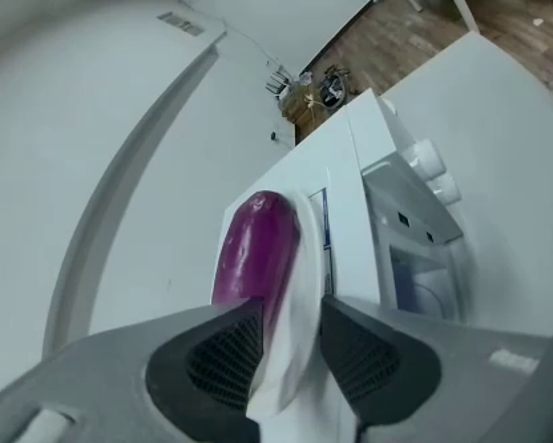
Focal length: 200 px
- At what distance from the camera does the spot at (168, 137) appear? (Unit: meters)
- The z-distance from the camera to the spot at (168, 137) is 1.285 meters.
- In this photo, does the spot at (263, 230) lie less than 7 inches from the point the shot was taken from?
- yep
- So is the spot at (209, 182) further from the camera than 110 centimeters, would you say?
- yep
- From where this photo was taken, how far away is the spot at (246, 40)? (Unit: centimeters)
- The spot at (246, 40) is at a depth of 256.8 centimeters.
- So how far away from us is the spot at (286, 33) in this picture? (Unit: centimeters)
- The spot at (286, 33) is at a depth of 229.2 centimeters.
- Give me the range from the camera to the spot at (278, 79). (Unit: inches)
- The spot at (278, 79) sits 97.6 inches from the camera.
